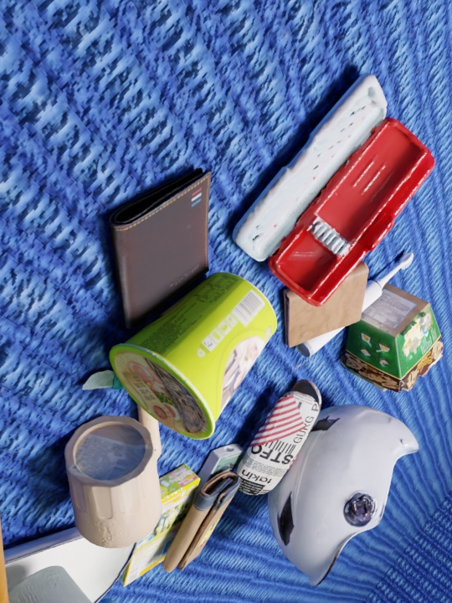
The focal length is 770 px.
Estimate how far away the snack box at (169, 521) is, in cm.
90.8
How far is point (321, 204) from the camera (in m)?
0.72
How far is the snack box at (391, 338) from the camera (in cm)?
106.6
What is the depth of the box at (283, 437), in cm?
101.2
